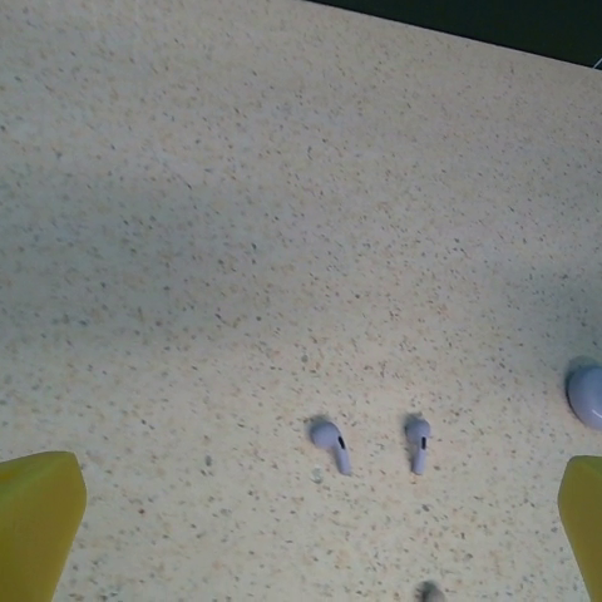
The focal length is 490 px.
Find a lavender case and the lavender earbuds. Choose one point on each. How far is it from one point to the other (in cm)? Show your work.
Lavender case: at (598, 396), depth ≈ 35.4 cm
Lavender earbuds: at (330, 443), depth ≈ 28.8 cm
Difference in the image plane ≈ 19.9 cm
Depth difference = 35.4 - 28.8 = 6.6 cm
Straight-line distance = sqrt(difference in the image plane^2 + depth difference^2) = sqrt(19.9^2 + 6.6^2) = 21.0 cm
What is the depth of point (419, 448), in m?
0.301
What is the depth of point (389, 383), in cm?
32.6
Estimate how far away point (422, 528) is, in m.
0.294
